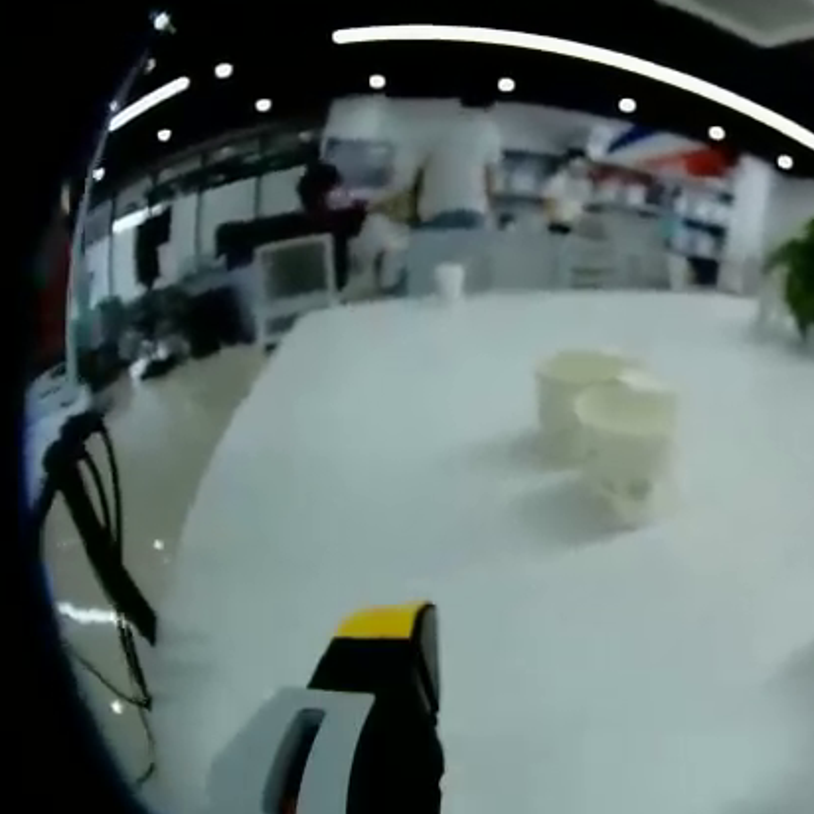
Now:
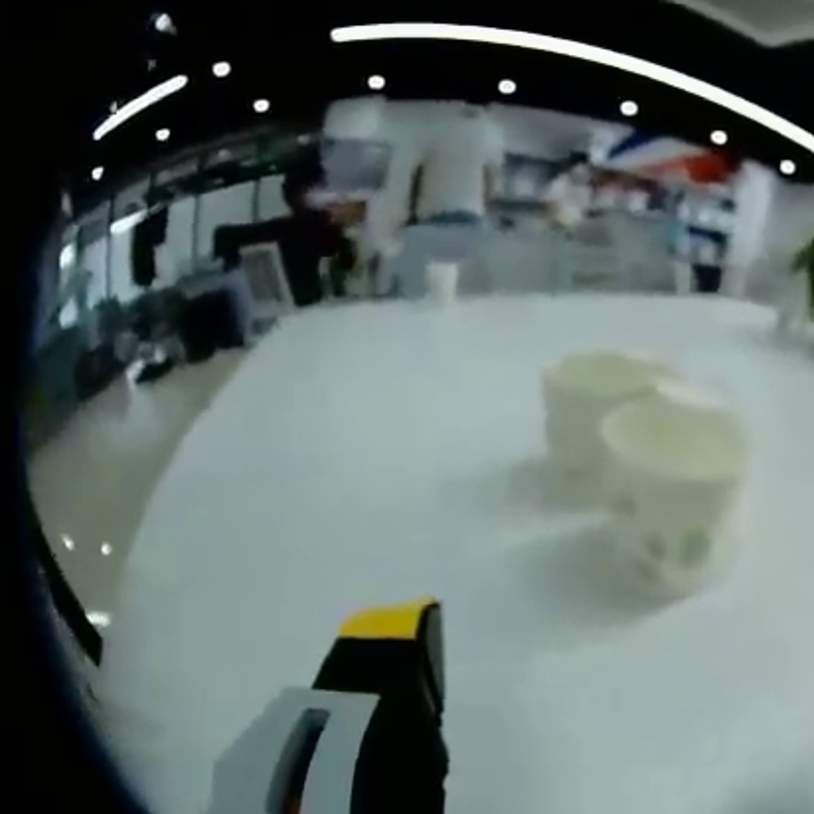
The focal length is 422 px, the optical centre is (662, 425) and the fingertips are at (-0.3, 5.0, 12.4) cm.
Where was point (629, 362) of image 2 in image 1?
[615, 359]
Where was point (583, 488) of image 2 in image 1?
[576, 476]
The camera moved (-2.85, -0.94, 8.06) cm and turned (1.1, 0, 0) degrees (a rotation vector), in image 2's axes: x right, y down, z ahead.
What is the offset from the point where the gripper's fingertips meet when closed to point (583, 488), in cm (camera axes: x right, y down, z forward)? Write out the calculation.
Match in image 1: (576, 476)
Lens distortion: small
With the camera's turn undone = (576, 476) rotated by (-1.1, 0, 0) degrees = (576, 484)
Parallax in x = 576 − 583 = -7 px, too small to triangulate
Estimated depth ≈ 27.1 cm
Right of the camera ≈ -5.2 cm
Down from the camera ≈ 4.2 cm
Offset = (right, down, depth) − fingertips = (-5.2, 4.2, 27.1) − (-0.3, 5.0, 12.4) = (-4.9, -0.8, 14.7) cm
Between the fingers? no
